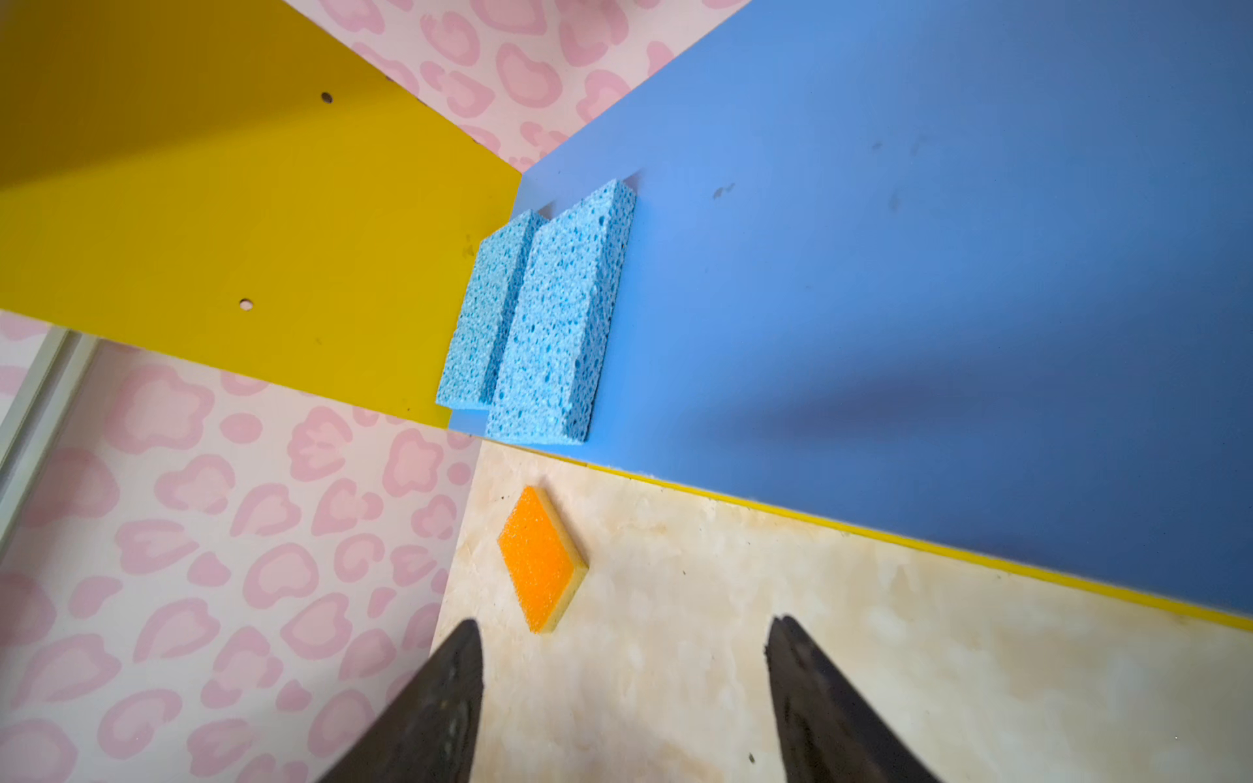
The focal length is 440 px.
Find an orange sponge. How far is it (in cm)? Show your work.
Location: (545, 564)
Edge pixels: (520, 496), (563, 611)
Apparent size = sqrt((563 - 520)**2 + (611 - 496)**2) = 123 px
Actual size ~ 11.6 cm
Depth = focal length * actual size / apparent size = 440 * 11.6 / 123 = 41.5 cm
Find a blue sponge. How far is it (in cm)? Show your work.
Location: (555, 352)
Edge pixels: (534, 443), (586, 198)
Apparent size = sqrt((586 - 534)**2 + (443 - 198)**2) = 250 px
Actual size ~ 12.2 cm
Depth = focal length * actual size / apparent size = 440 * 12.2 / 250 = 21.5 cm
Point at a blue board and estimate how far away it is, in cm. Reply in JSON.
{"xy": [933, 333], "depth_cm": 10.4}
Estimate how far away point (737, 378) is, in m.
0.142
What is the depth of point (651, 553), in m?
0.331
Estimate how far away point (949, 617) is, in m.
0.198
